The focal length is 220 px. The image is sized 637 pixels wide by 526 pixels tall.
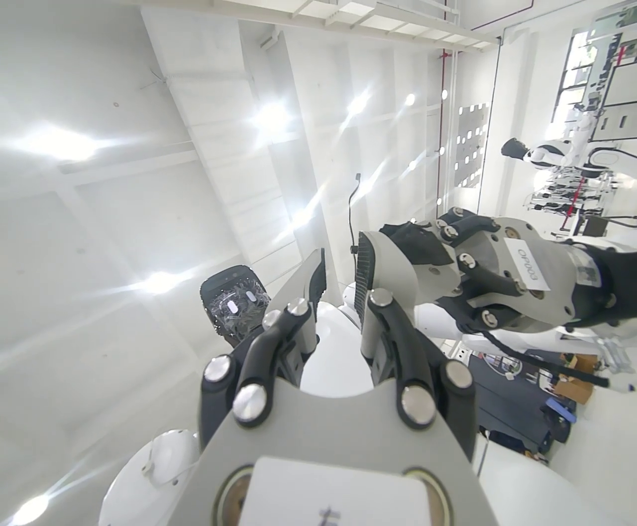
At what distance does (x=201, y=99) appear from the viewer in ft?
12.149

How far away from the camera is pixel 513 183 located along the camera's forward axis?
238.80 inches

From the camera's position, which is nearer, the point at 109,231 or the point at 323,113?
the point at 109,231

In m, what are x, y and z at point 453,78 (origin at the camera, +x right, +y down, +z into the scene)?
(3.289, -4.729, 6.295)

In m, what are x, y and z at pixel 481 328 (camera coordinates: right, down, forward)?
(0.085, 0.048, 0.130)

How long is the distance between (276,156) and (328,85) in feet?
6.065

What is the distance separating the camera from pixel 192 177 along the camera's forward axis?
4.022m

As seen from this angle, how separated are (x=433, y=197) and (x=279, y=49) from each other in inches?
217.55

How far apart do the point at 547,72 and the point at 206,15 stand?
678.8 cm

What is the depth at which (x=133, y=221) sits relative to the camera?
3720mm

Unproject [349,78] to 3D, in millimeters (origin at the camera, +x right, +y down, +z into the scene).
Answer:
(254, -3700, 4898)

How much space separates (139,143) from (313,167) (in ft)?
9.735

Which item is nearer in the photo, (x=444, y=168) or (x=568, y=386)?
(x=568, y=386)

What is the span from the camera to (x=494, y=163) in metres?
6.122

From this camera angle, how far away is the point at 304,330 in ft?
0.279

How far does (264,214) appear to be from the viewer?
469.7cm

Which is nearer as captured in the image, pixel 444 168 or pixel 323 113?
pixel 323 113

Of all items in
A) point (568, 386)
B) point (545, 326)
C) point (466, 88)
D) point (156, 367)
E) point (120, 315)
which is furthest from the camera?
point (466, 88)

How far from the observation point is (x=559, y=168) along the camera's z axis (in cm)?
220.9

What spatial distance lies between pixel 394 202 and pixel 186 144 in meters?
4.926

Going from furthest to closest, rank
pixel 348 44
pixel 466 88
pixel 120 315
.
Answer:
pixel 466 88
pixel 348 44
pixel 120 315

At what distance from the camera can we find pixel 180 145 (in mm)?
3832

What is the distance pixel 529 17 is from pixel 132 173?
8.446 metres
